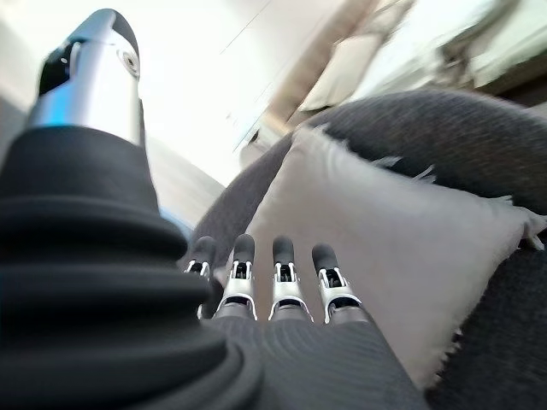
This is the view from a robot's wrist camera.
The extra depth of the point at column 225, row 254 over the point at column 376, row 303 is 0.292 m.
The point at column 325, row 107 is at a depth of 1.931 m.
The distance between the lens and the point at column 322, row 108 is 1.977 m.
